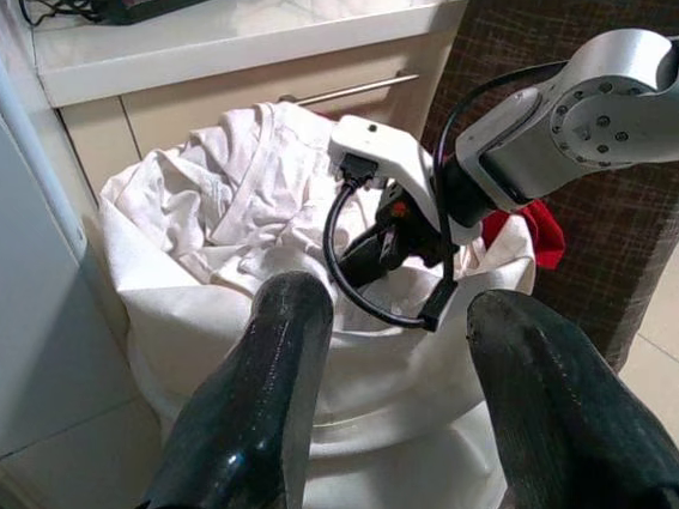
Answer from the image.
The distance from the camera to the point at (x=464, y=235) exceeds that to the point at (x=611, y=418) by 0.26 m.
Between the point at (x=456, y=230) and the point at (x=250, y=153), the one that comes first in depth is the point at (x=456, y=230).
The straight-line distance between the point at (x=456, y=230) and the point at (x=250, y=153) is 0.28 m.
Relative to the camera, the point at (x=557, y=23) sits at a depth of 0.55 m.
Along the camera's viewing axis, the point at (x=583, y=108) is 0.25 m out.
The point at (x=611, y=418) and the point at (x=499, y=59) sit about 0.64 m from each other.
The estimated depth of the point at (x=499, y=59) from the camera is 0.61 m.
